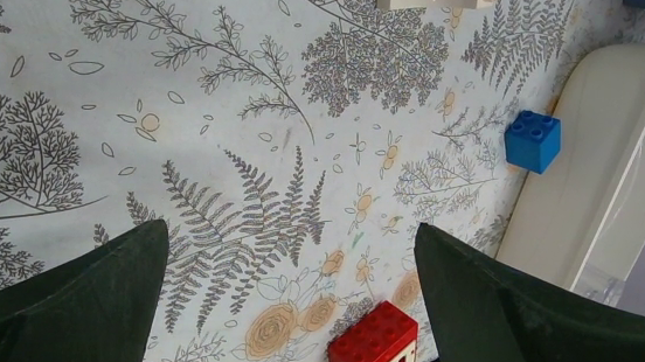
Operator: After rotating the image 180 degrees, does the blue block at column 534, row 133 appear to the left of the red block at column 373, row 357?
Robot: Yes
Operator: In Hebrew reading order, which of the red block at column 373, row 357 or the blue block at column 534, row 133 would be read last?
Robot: The red block
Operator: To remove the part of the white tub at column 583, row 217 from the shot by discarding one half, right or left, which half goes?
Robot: Right
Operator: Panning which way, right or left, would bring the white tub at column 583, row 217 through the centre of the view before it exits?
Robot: Right
